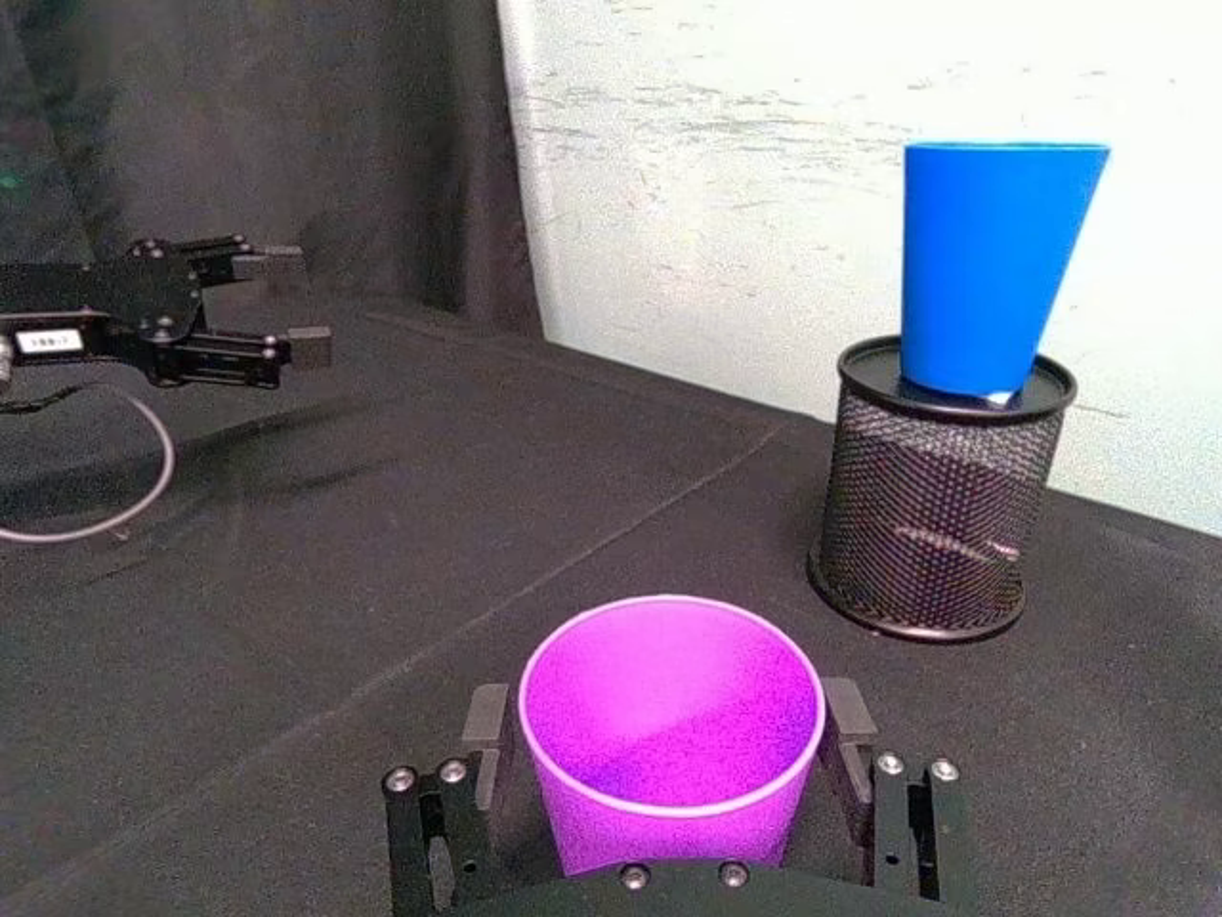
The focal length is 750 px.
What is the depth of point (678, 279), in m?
0.885
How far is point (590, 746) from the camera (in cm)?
16.8
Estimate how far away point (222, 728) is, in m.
0.255
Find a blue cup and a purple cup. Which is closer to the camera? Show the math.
Blue cup: pixel (995, 211), depth ~ 23.3 cm
Purple cup: pixel (673, 715), depth ~ 17.1 cm
Depths: 17.1 < 23.3
Closer to the camera: purple cup
